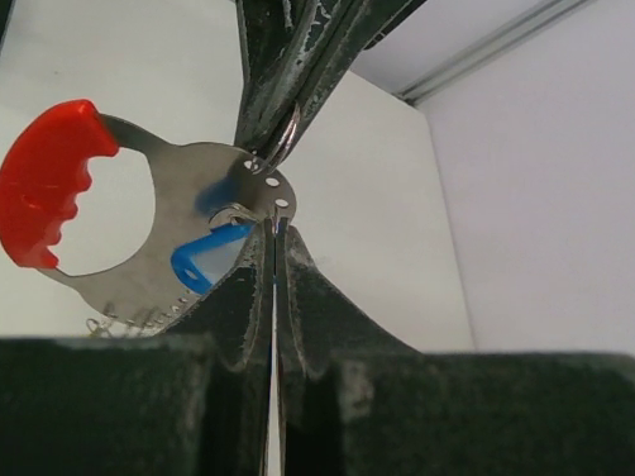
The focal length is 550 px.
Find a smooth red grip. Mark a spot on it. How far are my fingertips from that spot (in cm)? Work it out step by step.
Where the fingertips would meet: pixel (274, 234), depth ≈ 14.9 cm
Smooth red grip: pixel (42, 177), depth ≈ 16.9 cm
Forward = object depth - fingertip depth = 16.9 - 14.9 = 2.0 cm
Right of the fingertips ≈ -7.2 cm
Down from the fingertips ≈ -1.5 cm
Distance = sqrt(forward^2 + right^2 + down^2) = sqrt(2.0^2 + (-7.2)^2 + (-1.5)^2) = 7.6 cm
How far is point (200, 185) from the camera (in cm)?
16.5
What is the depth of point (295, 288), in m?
0.096
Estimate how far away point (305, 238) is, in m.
0.658
